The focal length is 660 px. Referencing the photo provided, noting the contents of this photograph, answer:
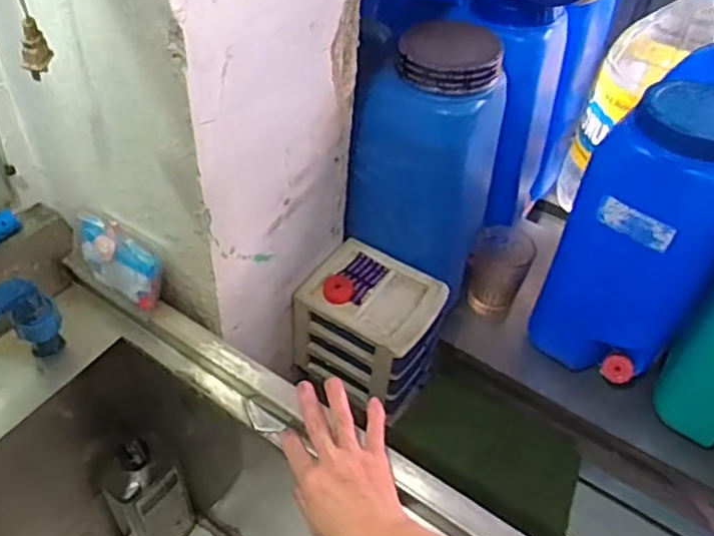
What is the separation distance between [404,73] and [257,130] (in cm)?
22.1

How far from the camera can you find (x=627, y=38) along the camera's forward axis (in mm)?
1064

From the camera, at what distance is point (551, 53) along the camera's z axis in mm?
889

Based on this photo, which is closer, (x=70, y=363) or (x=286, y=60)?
(x=286, y=60)

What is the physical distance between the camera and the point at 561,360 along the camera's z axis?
3.153 feet

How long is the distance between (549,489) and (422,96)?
511 mm

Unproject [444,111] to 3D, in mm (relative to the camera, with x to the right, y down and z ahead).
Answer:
(99, -178, 749)

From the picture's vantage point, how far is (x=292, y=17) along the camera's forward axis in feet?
1.929

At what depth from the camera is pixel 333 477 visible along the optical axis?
0.556 meters

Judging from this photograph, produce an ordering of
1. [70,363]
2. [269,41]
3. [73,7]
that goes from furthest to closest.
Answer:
[70,363]
[269,41]
[73,7]

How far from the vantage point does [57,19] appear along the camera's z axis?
0.540 meters

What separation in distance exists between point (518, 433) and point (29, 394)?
0.592 m

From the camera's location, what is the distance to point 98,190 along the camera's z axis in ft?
2.276

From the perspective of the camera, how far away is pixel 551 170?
45.78 inches

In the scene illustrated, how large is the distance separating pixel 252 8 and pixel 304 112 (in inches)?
6.26

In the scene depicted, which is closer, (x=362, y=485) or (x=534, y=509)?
(x=362, y=485)

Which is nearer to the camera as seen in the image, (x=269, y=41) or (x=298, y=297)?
(x=269, y=41)

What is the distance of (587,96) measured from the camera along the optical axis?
3.538ft

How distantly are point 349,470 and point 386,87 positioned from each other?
1.454ft

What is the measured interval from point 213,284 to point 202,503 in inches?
15.98

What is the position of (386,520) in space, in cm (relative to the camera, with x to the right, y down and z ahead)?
(2.3, 20.4, 54.1)

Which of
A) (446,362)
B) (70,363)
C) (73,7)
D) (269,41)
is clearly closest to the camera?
(73,7)

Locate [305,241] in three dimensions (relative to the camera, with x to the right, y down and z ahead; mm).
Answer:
(-64, -33, 819)
